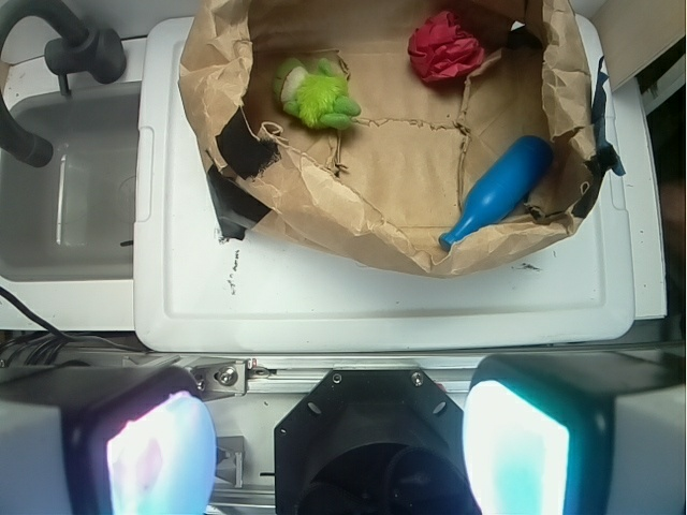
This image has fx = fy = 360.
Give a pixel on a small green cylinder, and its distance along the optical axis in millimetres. I don't see a small green cylinder.
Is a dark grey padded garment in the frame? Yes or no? no
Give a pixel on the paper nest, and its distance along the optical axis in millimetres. (354, 219), 167 millimetres
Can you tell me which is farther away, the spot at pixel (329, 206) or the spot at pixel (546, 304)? Farther: the spot at pixel (546, 304)
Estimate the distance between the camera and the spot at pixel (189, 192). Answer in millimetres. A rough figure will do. About 293 millimetres.
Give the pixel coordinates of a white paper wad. I'd need a view that shows the white paper wad, and this one doesn't.
